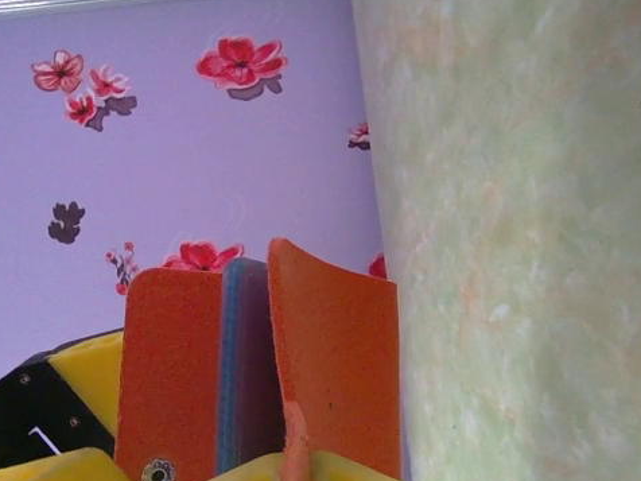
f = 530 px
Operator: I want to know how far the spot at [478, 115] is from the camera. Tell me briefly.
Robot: Roughly 12.1 inches.
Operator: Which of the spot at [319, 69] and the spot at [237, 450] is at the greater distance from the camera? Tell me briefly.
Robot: the spot at [319, 69]
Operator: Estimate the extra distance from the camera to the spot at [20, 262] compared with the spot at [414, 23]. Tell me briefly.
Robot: by 10.3 inches
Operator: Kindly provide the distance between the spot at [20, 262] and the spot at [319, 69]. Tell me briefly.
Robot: roughly 18.6 inches
